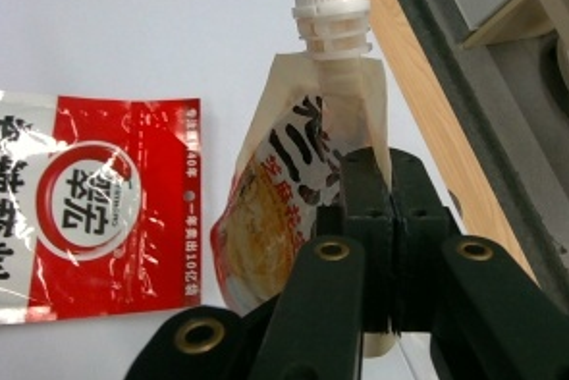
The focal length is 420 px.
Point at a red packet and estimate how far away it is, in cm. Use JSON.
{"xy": [66, 170], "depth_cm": 28.5}
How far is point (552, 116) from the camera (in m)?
1.674
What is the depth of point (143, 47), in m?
0.352
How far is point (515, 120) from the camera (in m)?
1.554
